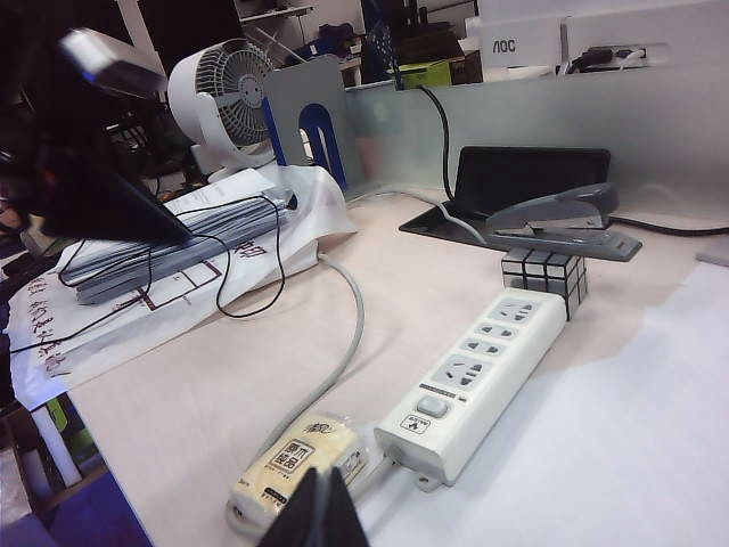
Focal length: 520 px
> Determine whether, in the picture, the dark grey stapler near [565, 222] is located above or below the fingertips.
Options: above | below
above
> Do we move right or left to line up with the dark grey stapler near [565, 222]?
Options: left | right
right
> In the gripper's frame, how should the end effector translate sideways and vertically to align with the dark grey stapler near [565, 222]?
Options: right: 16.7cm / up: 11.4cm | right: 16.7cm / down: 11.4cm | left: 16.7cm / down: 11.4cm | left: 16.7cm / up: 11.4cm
right: 16.7cm / down: 11.4cm
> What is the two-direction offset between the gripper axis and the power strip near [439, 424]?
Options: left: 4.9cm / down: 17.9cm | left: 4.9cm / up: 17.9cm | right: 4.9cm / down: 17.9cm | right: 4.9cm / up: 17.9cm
right: 4.9cm / down: 17.9cm
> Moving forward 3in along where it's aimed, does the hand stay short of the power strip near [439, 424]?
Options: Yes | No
Yes
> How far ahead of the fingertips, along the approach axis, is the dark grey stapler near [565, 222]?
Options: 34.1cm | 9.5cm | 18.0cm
34.1cm
